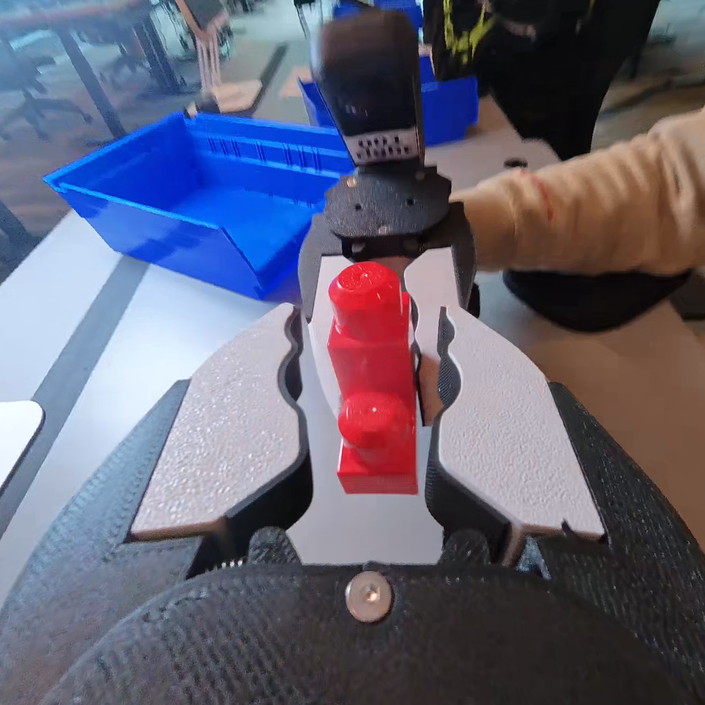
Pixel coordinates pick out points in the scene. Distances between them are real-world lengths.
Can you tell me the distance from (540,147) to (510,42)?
368mm

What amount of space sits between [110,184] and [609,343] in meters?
0.606

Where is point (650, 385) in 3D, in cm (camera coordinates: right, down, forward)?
(24.4, 2.7, 30.0)

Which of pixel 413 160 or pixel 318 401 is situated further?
pixel 318 401

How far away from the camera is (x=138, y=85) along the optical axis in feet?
12.266

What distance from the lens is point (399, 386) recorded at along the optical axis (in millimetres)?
151

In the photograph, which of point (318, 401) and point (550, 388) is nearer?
point (550, 388)

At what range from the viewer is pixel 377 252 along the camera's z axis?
0.724ft

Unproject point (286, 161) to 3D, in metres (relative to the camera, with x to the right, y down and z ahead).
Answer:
(-0.088, -0.257, 0.511)

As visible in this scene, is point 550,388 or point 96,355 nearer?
point 550,388

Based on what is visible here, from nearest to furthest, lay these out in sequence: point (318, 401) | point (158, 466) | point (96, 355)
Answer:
point (158, 466) < point (318, 401) < point (96, 355)

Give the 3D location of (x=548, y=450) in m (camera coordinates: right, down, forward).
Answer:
(0.039, 0.019, 0.074)

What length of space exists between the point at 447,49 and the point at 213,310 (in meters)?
0.808

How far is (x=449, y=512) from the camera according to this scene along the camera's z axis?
0.073 m

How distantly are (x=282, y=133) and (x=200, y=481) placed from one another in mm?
515

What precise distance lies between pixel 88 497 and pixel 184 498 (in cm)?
1.7

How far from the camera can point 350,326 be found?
5.32 inches

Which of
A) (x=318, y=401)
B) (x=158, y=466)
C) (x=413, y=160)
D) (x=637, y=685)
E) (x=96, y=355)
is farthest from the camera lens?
(x=96, y=355)

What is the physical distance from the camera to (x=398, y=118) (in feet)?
0.585

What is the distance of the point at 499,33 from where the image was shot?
0.743m

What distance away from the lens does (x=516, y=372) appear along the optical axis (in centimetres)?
9.4

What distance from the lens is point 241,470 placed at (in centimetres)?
7.3
